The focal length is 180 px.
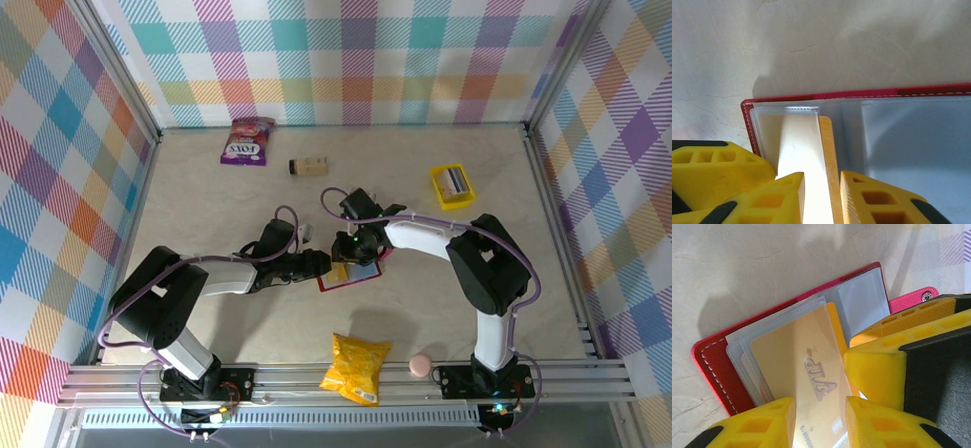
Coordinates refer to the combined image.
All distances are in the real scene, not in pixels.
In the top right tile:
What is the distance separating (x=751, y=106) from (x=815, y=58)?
58mm

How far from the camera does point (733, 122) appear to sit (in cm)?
14.7

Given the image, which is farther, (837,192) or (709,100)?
(709,100)

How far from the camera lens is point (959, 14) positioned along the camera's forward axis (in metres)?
0.067

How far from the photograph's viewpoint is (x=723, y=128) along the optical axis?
15.6 centimetres

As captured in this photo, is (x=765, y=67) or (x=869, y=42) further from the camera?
(x=765, y=67)

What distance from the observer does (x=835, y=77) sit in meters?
0.096

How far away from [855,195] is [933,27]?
0.071 metres

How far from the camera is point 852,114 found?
0.088 metres

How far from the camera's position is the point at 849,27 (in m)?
0.086

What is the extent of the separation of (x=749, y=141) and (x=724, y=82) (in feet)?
0.161

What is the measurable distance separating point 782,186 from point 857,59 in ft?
0.218

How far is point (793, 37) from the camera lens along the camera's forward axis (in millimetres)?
101

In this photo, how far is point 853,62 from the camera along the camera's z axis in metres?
0.089

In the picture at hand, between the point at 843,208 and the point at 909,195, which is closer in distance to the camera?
the point at 909,195

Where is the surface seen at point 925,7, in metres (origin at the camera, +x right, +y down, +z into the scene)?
(0.041, -0.041, 0.071)

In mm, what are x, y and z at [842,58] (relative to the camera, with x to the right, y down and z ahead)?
(12, -27, 91)

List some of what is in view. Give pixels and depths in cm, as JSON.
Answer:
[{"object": "yellow plastic credit card", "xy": [830, 161], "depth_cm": 9.5}, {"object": "red folding card holder", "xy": [859, 94], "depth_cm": 9.2}]
